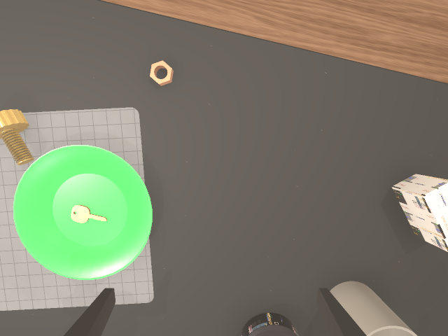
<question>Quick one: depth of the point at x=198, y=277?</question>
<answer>39.8 centimeters</answer>
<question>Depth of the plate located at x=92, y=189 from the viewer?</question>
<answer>37.9 centimeters</answer>
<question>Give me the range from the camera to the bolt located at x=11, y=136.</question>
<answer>34.5 centimeters</answer>
